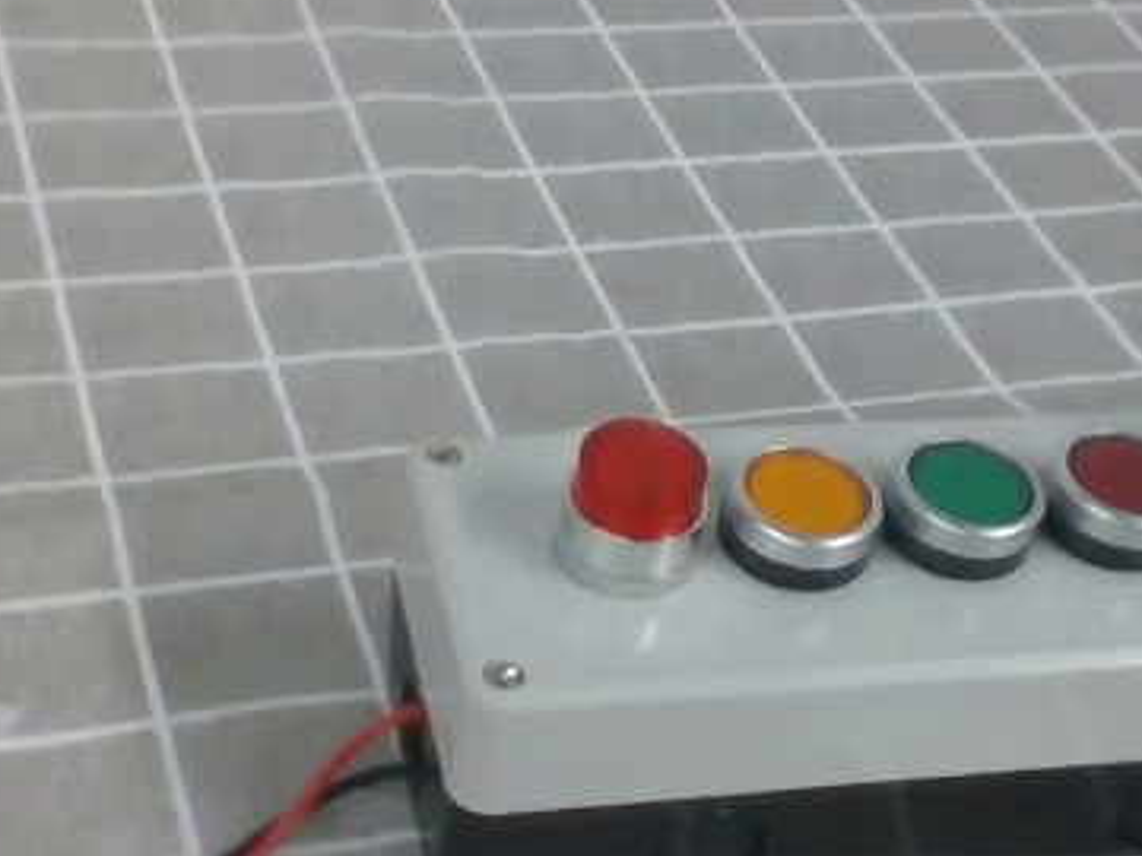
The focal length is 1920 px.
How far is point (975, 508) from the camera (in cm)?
35.6
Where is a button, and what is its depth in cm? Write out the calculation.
Position in the image: (800, 521)
Edge pixels: (734, 487), (867, 554)
Size in pixels = √((867 - 734)² + (554 - 487)²) = 149 px
Actual size ≈ 2.7 cm
Depth = focal length · actual size / size in pixels = 1920 · 2.7 / 149 = 34.8 cm
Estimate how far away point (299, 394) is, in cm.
48.1
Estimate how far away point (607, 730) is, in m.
0.34
